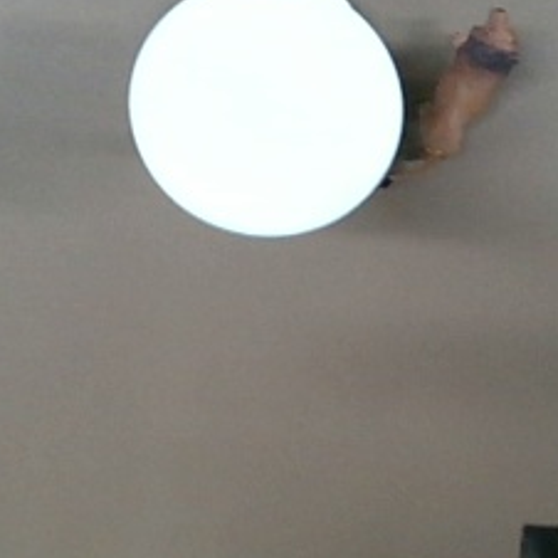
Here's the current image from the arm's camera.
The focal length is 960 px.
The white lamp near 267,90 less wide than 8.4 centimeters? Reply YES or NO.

NO.

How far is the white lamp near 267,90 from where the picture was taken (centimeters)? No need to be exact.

It's about 41 centimeters away.

